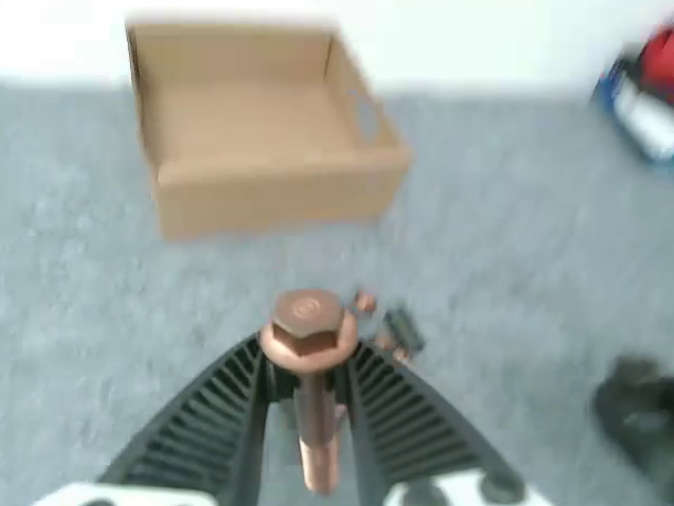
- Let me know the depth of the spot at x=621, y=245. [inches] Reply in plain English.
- From the lens, the spot at x=621, y=245 is about 19.2 in away.
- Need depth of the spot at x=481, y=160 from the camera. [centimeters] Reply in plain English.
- The range from the camera to the spot at x=481, y=160 is 52.0 cm.
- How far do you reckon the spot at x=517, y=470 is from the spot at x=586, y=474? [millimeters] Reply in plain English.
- The Euclidean distance from the spot at x=517, y=470 to the spot at x=586, y=474 measures 51 mm.
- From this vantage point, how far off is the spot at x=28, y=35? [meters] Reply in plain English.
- The camera sees the spot at x=28, y=35 at a depth of 0.426 m.
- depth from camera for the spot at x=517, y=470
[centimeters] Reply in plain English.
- In this image, the depth of the spot at x=517, y=470 is roughly 32.3 cm.
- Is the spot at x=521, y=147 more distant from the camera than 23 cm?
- yes
